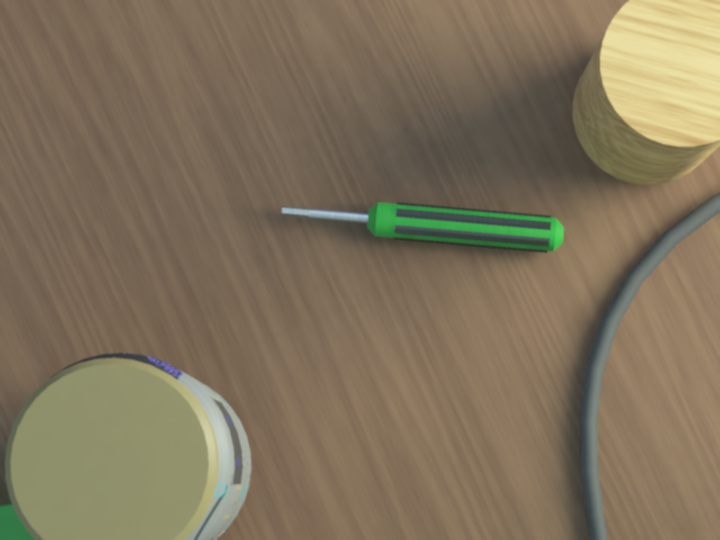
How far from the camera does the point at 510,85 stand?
69.2cm

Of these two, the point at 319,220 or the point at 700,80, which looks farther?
the point at 319,220

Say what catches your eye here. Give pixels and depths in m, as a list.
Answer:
- screwdriver [450,225]: 0.674 m

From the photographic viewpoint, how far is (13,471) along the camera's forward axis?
1.776ft

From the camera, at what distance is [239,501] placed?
0.644 metres

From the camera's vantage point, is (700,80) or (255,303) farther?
(255,303)

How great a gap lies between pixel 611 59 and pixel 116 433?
0.203 m

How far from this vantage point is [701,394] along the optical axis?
68.0 cm

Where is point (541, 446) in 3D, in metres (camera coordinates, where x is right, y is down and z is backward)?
(0.066, 0.064, -0.678)

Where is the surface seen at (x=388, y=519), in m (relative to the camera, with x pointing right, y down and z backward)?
(0.010, 0.090, -0.675)

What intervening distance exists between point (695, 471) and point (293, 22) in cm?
22.0

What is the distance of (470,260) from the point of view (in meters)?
0.685

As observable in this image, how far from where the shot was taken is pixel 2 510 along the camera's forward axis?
2.089 feet

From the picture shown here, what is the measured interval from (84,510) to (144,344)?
148 millimetres

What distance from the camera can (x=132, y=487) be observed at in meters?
0.541

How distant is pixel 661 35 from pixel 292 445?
19.8 centimetres

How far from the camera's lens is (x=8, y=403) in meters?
0.679
